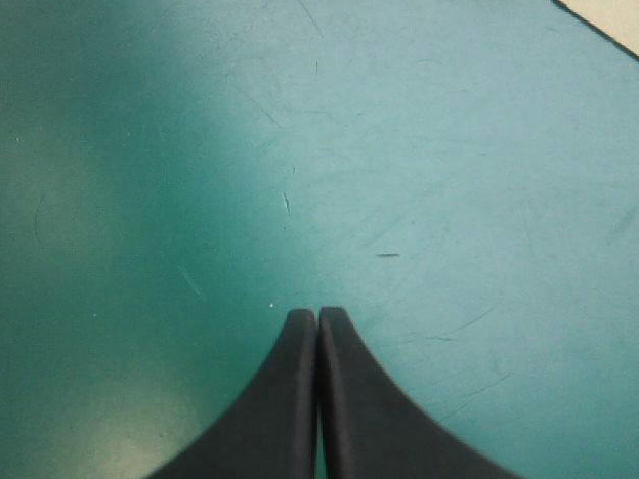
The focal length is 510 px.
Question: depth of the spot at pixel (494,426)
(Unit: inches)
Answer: 7.8 inches

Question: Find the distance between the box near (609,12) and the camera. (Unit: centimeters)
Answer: 23.8 centimeters

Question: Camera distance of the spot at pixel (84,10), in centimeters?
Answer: 25.8 centimeters

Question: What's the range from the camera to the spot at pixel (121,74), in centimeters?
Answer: 24.7 centimeters

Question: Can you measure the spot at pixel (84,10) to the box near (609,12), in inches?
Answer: 10.2 inches

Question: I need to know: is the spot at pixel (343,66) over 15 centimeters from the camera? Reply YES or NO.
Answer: YES

